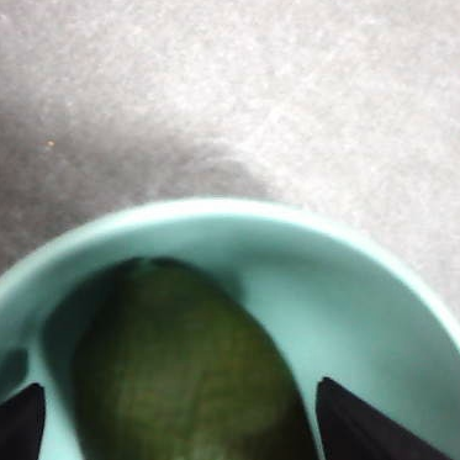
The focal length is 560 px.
Q: How far forward is the bowl @ [359, 280], measured from the fingertips along where the gripper points (inches)? Answer in a sentence.
A: The approach depth from the fingertips to the bowl @ [359, 280] is about 0.3 inches.
Q: need to line up on the bowl @ [359, 280], how much each way
Give it in inches. Answer in a sentence.
A: For a straight-on approach to the bowl @ [359, 280], shift the end effector 1.5 inches to the right and 1.0 inches up.
